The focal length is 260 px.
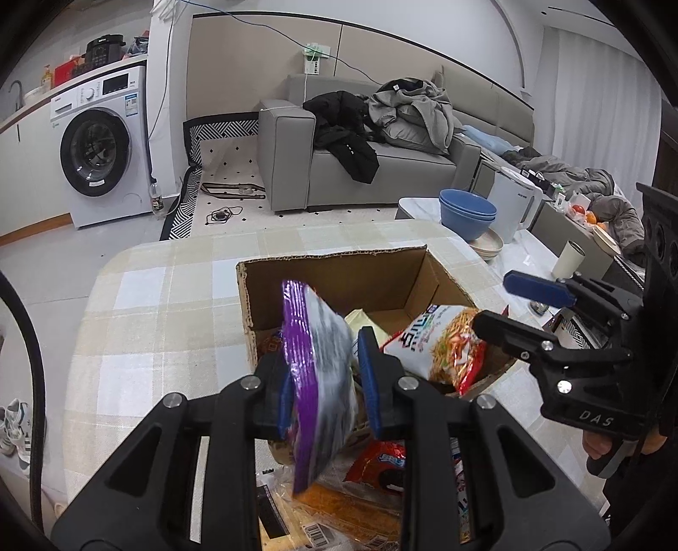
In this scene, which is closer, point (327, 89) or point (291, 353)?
point (291, 353)

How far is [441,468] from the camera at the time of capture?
45 mm

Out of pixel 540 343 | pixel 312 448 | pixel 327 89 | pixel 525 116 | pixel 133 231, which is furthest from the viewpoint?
pixel 525 116

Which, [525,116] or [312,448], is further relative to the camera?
[525,116]

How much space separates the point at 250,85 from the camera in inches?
65.99

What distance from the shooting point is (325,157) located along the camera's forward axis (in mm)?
1540

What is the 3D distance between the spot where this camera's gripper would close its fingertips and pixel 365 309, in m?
0.26

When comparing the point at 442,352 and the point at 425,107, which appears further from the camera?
the point at 425,107

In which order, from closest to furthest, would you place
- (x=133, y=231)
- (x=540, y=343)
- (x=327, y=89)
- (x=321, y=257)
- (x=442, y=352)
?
(x=540, y=343), (x=442, y=352), (x=321, y=257), (x=133, y=231), (x=327, y=89)

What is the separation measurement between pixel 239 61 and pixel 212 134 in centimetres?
70.4

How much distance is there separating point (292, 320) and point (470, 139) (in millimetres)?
2617

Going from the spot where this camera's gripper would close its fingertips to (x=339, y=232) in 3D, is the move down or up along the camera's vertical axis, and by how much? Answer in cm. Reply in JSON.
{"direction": "up", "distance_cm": 11.4}

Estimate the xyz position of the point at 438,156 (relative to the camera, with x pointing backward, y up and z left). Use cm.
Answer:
(-200.3, 97.6, -92.4)

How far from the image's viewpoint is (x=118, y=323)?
0.32 m

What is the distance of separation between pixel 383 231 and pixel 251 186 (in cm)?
165.7

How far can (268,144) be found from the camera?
1.54 metres

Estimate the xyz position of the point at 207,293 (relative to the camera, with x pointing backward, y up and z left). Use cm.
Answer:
(-40.5, -4.2, 21.1)

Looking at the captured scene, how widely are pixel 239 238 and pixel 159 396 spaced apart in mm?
359

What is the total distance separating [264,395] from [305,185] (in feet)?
5.44

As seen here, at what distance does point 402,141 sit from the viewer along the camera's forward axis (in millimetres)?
1873

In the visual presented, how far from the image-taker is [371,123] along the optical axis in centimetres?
186.5

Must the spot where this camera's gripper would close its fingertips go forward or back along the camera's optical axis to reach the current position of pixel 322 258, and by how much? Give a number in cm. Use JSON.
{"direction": "forward", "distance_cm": 17.1}

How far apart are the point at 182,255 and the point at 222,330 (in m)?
0.21

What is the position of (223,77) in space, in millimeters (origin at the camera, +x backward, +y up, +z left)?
(-1544, 1527, 871)

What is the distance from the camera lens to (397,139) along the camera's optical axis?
1.85 m

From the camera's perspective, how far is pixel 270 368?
0.290 ft

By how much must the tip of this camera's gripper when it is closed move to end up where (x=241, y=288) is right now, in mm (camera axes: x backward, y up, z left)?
(-119, 15, 91)
